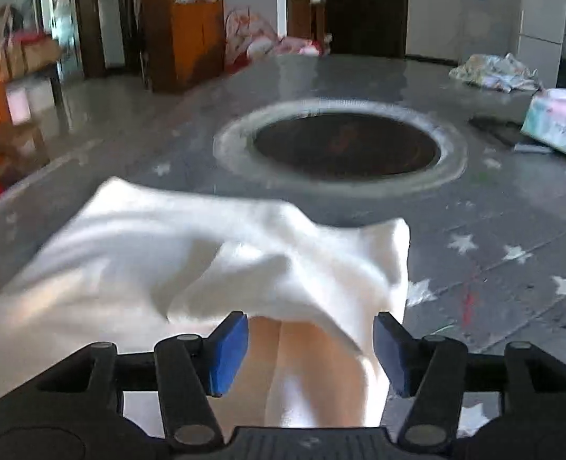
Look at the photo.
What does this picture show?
A gripper with blue-grey fingertips is over a rumpled white cloth on a dark grey table marked with white stars and a dark circle ringed in a pale colour.

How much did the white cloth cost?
Can't tell from the photo.

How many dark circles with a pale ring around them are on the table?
There is one dark circle with a pale ring around it.

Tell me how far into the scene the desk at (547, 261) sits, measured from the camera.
259 millimetres

